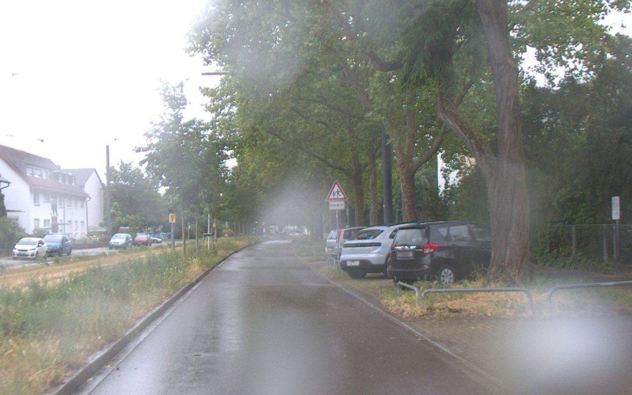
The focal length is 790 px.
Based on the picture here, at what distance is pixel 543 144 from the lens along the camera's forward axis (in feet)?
91.4

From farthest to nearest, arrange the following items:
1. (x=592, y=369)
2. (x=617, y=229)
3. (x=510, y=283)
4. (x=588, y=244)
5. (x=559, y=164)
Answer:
(x=559, y=164) > (x=588, y=244) > (x=617, y=229) > (x=510, y=283) > (x=592, y=369)

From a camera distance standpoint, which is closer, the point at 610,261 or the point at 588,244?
the point at 610,261

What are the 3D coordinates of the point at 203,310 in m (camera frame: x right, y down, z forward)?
(-2.21, 2.12, 15.48)

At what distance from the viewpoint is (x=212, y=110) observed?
47.0 meters

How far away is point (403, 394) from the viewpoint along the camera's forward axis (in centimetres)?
753

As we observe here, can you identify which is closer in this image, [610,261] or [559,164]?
[610,261]

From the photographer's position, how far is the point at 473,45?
682 inches

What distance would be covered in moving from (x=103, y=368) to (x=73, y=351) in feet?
2.19

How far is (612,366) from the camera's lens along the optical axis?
869cm

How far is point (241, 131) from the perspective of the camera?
40281mm

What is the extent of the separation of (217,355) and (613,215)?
16456 millimetres

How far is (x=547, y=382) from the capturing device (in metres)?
7.88

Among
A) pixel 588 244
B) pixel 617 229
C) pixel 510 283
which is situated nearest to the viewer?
pixel 510 283

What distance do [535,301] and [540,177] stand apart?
44.2 feet

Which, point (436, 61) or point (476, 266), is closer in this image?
point (476, 266)

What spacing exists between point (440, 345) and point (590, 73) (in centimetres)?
1516

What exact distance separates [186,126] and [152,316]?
19.2 meters

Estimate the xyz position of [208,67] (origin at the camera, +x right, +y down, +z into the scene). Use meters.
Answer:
(-3.93, -4.53, 29.01)

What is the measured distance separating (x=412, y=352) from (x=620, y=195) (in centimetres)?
1412

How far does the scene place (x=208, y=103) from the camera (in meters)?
47.5

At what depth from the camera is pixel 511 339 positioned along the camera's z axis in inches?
421

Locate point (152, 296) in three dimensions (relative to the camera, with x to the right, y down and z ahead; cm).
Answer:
(-326, 188, 1561)
